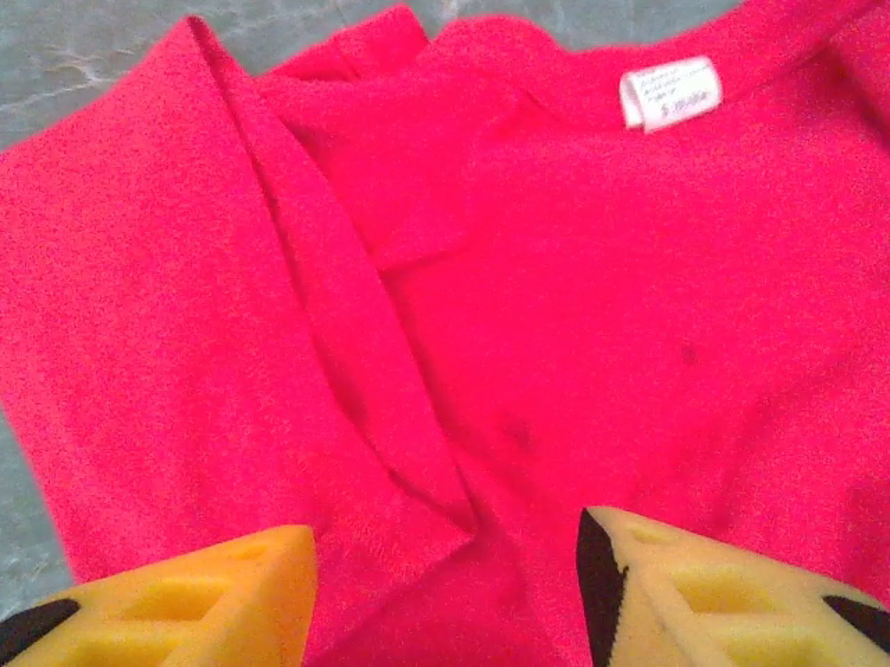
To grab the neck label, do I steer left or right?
It's right for the neck label.
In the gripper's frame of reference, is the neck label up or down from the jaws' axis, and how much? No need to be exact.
A correction of 65 mm up.
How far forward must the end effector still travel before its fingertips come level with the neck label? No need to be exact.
Close to 122 mm.
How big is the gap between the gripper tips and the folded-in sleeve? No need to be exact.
It's 93 mm.
